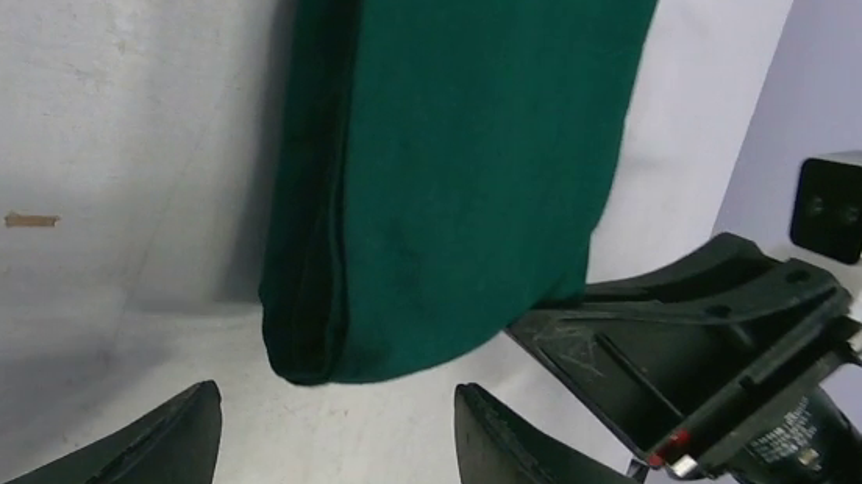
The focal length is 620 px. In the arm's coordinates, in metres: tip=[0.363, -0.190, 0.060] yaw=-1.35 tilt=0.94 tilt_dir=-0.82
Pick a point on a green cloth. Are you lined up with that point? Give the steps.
Green cloth: at (464, 72)
Going straight down, the gripper lands at: (283, 365)
Offset right in the picture ≈ 0.067 m
Offset up in the picture ≈ 0.068 m
Picture right, in the arm's axes = (cos(yaw), sin(yaw)) = (cos(-1.35), sin(-1.35)) = (0.219, -0.976)
Picture up, in the arm's axes = (-sin(yaw), cos(yaw)) = (0.976, 0.219)
Move = offset right × picture right + offset up × picture up = 0.067 × (0.219, -0.976) + 0.068 × (0.976, 0.219) = (0.081, -0.051) m
Target = tip + move = (0.363, -0.190) + (0.081, -0.051) = (0.444, -0.241) m
Length of the move = √(0.081² + (-0.051)²) = 0.096 m
Lined up (within 0.02 m)? 0.096 ≥ 0.02, so no
